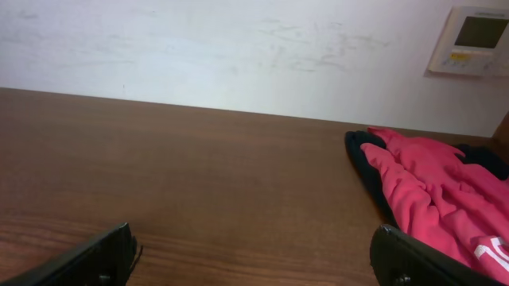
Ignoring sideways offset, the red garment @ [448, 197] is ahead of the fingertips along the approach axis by 21.5 cm.
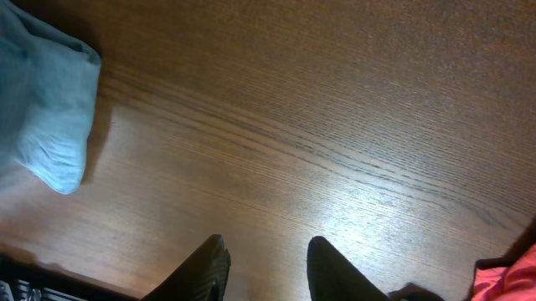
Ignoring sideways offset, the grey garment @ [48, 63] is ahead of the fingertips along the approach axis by 15.2 cm.
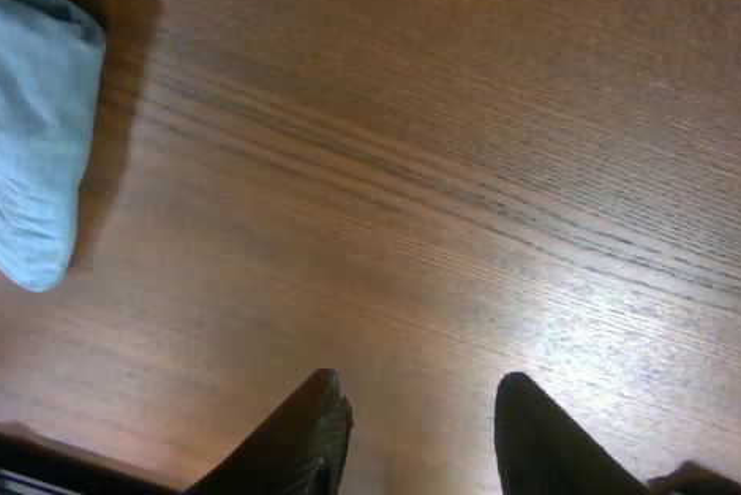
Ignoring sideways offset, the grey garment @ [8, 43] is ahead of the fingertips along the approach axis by 15.0 cm.
